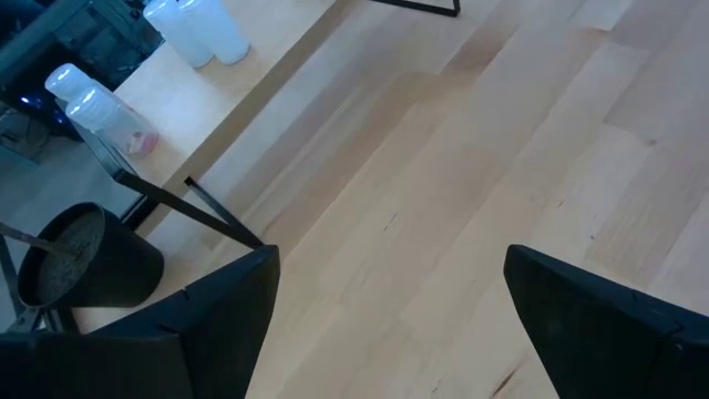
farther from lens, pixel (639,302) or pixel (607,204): Pixel (607,204)
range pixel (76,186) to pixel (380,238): 250.8 cm
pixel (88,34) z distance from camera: 251.1 cm
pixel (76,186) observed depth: 217.2 cm
